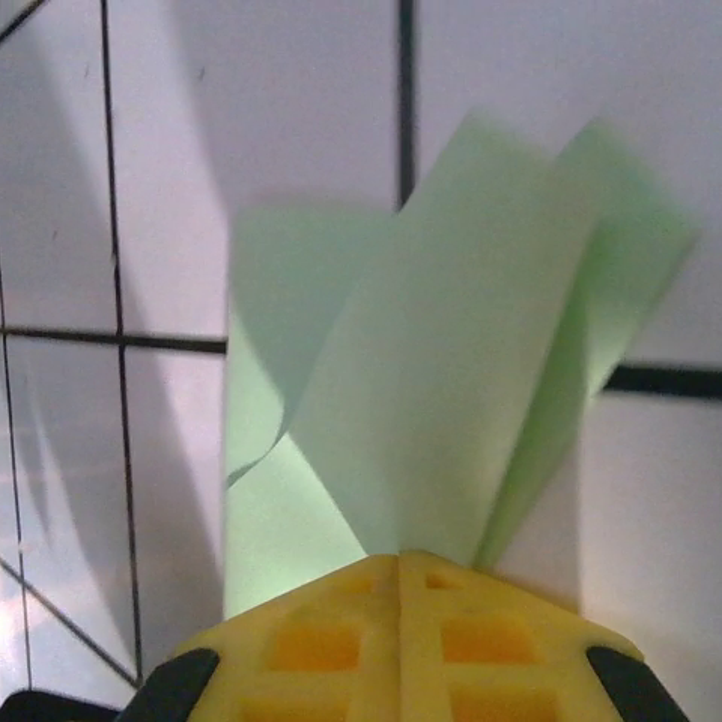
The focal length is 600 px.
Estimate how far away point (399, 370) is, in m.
0.09
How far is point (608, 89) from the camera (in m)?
0.07
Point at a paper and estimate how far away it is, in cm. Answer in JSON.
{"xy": [420, 354], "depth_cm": 8.5}
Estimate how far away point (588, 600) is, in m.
0.08
